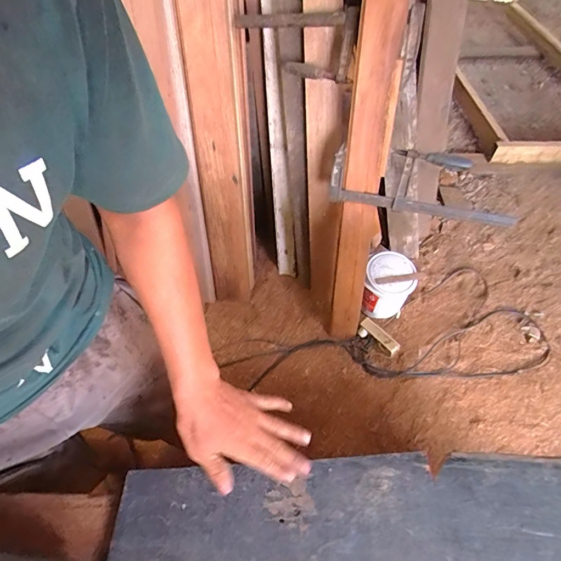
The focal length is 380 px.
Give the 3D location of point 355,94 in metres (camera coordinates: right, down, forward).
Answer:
(0.201, -0.499, 1.026)

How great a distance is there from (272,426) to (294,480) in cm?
7.3

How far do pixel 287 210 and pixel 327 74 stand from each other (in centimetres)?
52.0

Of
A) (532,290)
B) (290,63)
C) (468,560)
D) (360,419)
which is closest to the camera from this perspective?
(468,560)

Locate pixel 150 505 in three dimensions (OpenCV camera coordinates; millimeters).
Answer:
(-164, 285, 486)

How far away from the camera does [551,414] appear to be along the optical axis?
4.135 ft

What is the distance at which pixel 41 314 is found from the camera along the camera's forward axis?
0.380m

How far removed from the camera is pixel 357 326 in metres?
1.405

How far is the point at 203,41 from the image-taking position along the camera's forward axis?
41.38 inches

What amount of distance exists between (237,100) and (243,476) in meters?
1.075

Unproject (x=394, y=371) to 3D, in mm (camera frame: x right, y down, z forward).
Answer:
(393, 314, 1317)

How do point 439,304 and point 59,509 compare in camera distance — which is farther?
point 439,304

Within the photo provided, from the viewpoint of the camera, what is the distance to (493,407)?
4.134ft

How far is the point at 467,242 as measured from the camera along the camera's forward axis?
1.771m

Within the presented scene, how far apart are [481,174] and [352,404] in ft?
5.121

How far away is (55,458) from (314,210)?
99.8 cm

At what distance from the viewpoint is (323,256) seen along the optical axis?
4.385 feet

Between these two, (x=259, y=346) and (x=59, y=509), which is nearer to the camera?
(x=59, y=509)

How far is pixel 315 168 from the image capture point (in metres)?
1.248

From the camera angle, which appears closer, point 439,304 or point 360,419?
point 360,419

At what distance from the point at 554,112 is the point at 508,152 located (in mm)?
624

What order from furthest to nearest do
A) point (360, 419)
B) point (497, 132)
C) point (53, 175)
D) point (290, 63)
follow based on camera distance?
point (497, 132), point (360, 419), point (290, 63), point (53, 175)

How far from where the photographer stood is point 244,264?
56.38 inches
